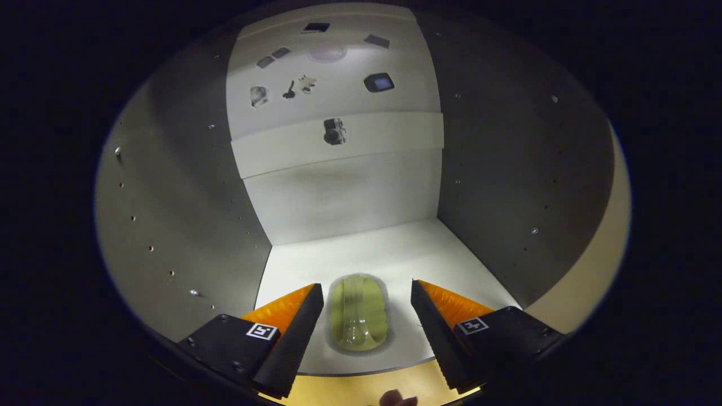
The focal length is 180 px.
Question: What depth does the camera see pixel (487, 277) at (cm)?
Answer: ~20.7 cm

Question: Calculate the distance from pixel (402, 277) to pixel (521, 201). I need it in cm.
Answer: ~19.1 cm

Question: Distance from pixel (491, 101) to pixel (417, 186) (cm)?
Answer: ~21.6 cm

Question: Is pixel (402, 277) in front of pixel (520, 164), as seen from the camera? Write 1 for yes and 0 for no.
Answer: 0

